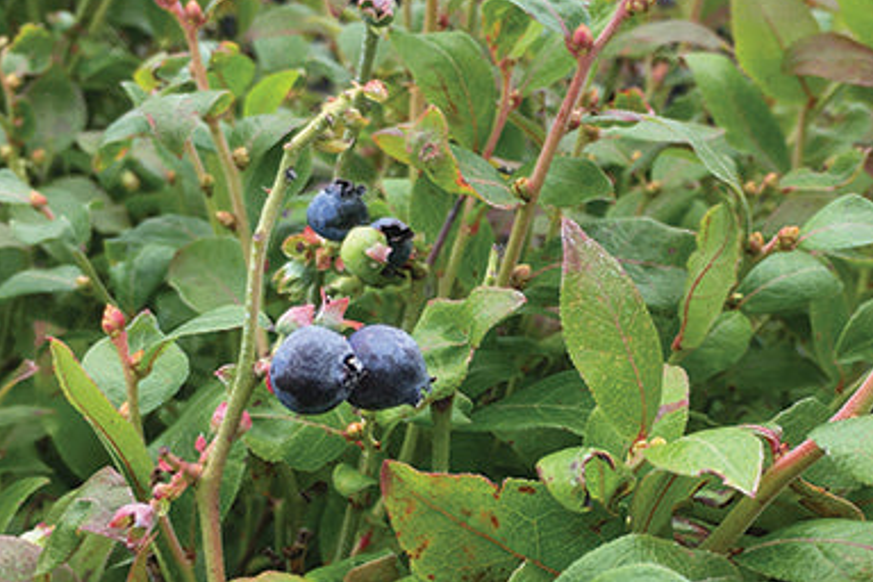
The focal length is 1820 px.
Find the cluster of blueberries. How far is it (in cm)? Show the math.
Location: (364, 351)
Endpoints: (346, 401), (358, 185)
Size in pixels = sqrt((358 - 346)^2 + (401 - 185)^2) = 216 px
True size: about 2.7 cm
Distance = focal length * true size / size in pixels = 1820 * 2.7 / 216 = 22.8 cm
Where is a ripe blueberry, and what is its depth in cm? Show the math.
Location: (314, 369)
Endpoints: (278, 396), (348, 346)
Size in pixels = sqrt((348 - 278)^2 + (396 - 346)^2) = 86 px
True size: about 1.0 cm
Distance = focal length * true size / size in pixels = 1820 * 1.0 / 86 = 21.2 cm
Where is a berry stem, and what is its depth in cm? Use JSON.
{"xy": [576, 92], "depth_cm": 26.2}
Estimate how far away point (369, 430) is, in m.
0.26
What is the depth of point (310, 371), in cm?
22.1
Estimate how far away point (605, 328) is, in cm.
23.2
